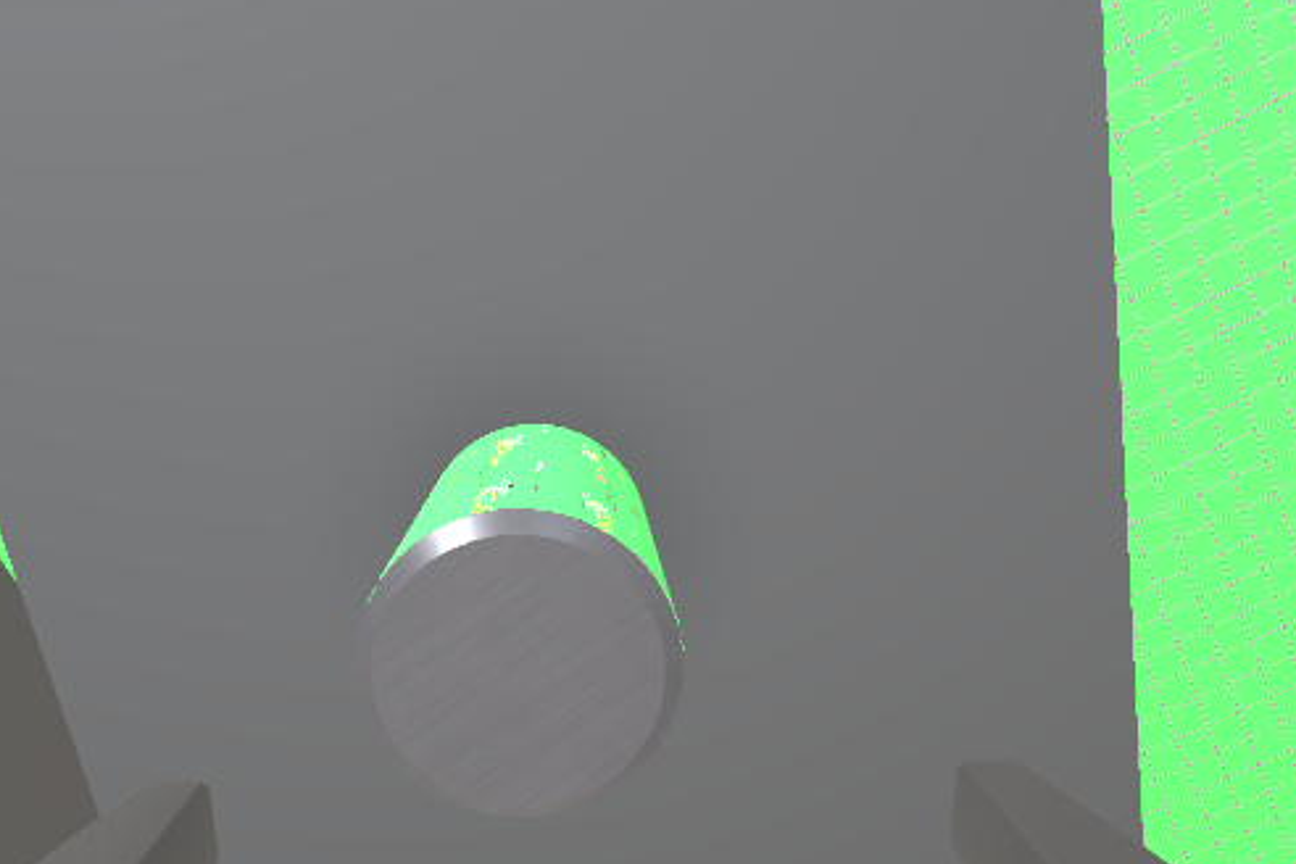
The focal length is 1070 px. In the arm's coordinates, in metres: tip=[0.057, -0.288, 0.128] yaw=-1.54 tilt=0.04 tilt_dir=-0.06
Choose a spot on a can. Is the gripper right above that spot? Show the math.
Can: pixel (522, 630)
Going straight down, the gripper lands at: (579, 584)
Offset right in the picture: about -0.010 m
Offset up in the picture: about -0.010 m
Picture right, in the arm's axes = (cos(yaw), sin(yaw)) = (cos(-1.54), sin(-1.54)) = (0.031, -1.000)
Picture up, in the arm's axes = (-sin(yaw), cos(yaw)) = (1.000, 0.031)
Move = offset right * picture right + offset up * picture up = -0.010 * (0.031, -1.000) + (-0.010) * (1.000, 0.031) = (-0.010, 0.010) m
Goal = tip + move = (0.057, -0.288) + (-0.010, 0.010) = (0.047, -0.278) m
Distance to move = sqrt((-0.010)^2 + 0.010^2) = 0.014 m
Lined up (within 0.02 m)? 0.014 < 0.02, so yes
